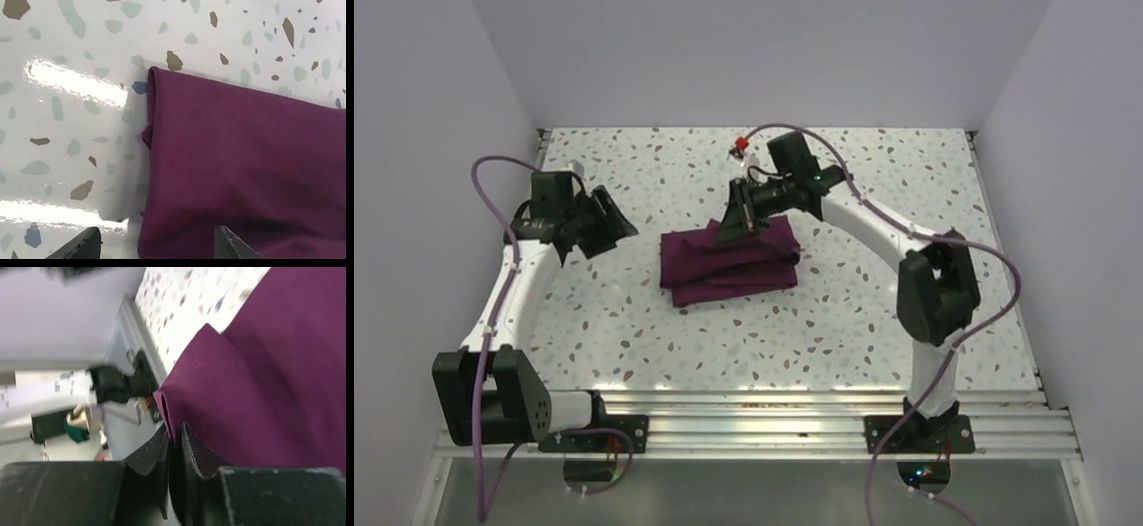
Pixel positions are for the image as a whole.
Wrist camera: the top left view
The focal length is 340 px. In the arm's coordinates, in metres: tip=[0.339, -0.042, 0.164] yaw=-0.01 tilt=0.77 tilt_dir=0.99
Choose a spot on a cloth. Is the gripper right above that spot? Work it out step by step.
Cloth: at (266, 172)
Spot straight below the gripper: (78, 168)
Error right in the image ≈ 0.176 m
Error up in the image ≈ -0.013 m
Image right, in the arm's axes = (cos(yaw), sin(yaw)) = (cos(-0.01), sin(-0.01)) = (1.000, -0.010)
Image up, in the arm's axes = (-sin(yaw), cos(yaw)) = (0.010, 1.000)
Move = error right × image right + error up × image up = 0.176 × (1.000, -0.010) + (-0.013) × (0.010, 1.000) = (0.176, -0.015) m
Goal = tip + move = (0.339, -0.042) + (0.176, -0.015) = (0.515, -0.057) m
Length of the move = √(0.176² + (-0.015)²) = 0.177 m
Lined up (within 0.02 m)? 0.177 ≥ 0.02, so no
